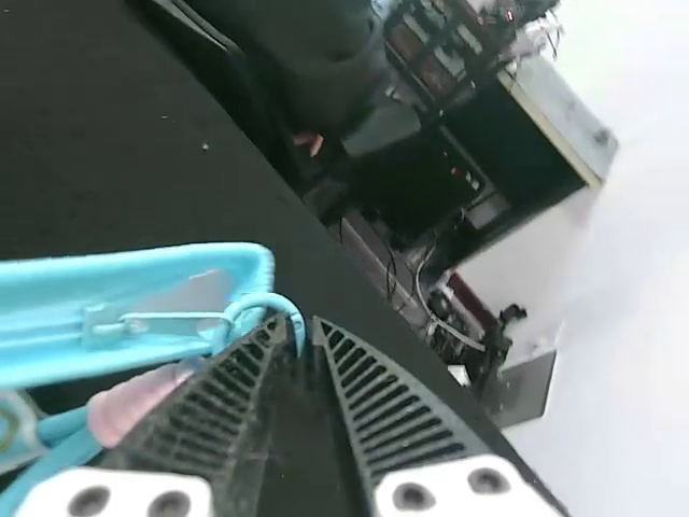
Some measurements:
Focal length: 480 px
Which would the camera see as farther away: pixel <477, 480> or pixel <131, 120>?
pixel <131, 120>

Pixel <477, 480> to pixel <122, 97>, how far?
approximately 411 millimetres

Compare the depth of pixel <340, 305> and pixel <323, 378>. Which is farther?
pixel <340, 305>

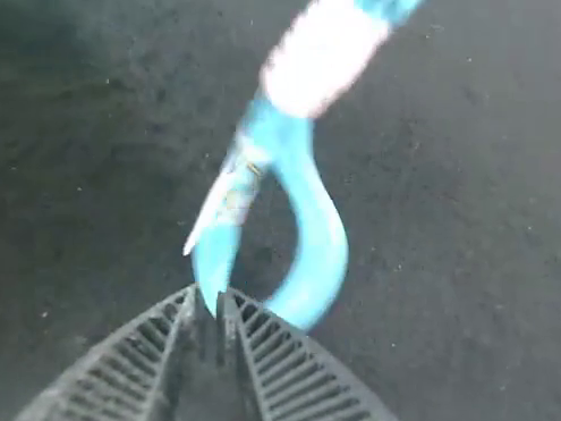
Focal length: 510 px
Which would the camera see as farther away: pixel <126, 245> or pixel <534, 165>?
pixel <534, 165>

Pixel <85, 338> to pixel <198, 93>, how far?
approximately 110 millimetres

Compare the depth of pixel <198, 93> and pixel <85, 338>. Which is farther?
pixel <198, 93>

